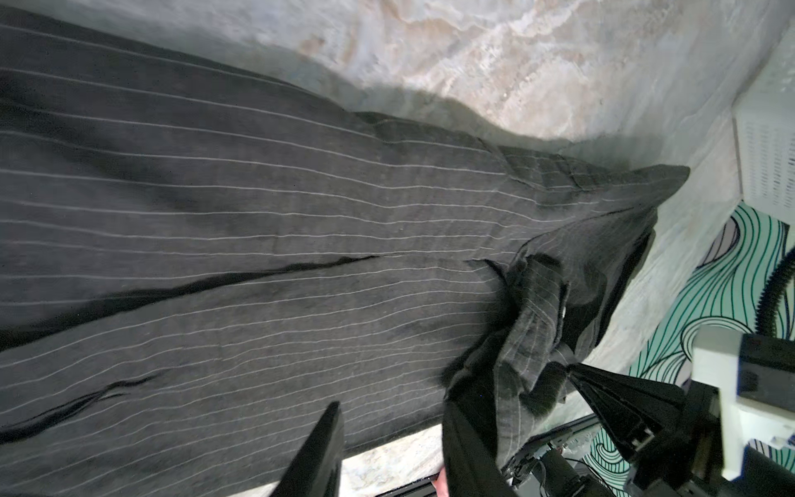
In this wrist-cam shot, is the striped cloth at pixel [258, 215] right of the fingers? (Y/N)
N
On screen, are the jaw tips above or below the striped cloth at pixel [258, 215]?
below
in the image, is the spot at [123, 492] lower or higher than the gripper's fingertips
lower
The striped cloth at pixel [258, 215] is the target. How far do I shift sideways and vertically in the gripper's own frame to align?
left: 7.4 cm / up: 3.5 cm
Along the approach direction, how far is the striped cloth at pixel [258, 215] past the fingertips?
8.9 cm
